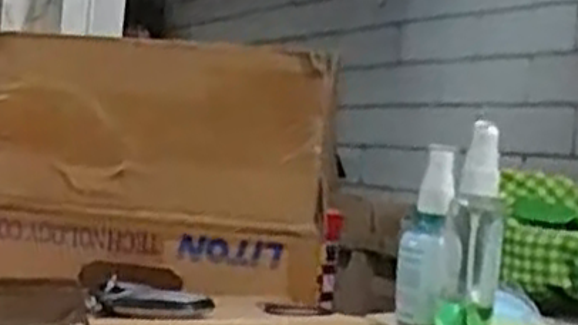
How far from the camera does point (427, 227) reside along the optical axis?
0.695 meters

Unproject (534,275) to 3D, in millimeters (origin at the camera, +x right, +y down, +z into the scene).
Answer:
(172, 80, 737)

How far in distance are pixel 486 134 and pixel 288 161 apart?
25.0cm

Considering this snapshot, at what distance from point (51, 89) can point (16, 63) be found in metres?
0.040

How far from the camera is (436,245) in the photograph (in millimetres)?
681

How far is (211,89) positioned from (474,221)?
288mm

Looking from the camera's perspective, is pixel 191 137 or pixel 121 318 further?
pixel 191 137

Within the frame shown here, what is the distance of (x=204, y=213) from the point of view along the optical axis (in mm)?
867

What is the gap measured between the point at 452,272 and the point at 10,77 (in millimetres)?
431

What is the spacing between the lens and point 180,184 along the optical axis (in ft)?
2.833

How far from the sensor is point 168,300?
0.638m

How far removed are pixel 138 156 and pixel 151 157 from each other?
0.037 ft

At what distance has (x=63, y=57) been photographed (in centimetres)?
85.9

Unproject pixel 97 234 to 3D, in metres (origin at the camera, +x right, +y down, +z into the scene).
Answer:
(-0.166, 0.062, 0.866)

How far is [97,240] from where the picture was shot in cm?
86.4

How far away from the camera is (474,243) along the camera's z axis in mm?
666

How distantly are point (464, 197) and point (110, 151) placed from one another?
0.341 m

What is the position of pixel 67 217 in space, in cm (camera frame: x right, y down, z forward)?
(-19.3, 4.8, 86.8)

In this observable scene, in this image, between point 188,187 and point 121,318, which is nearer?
point 121,318

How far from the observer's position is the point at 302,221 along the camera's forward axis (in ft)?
2.883
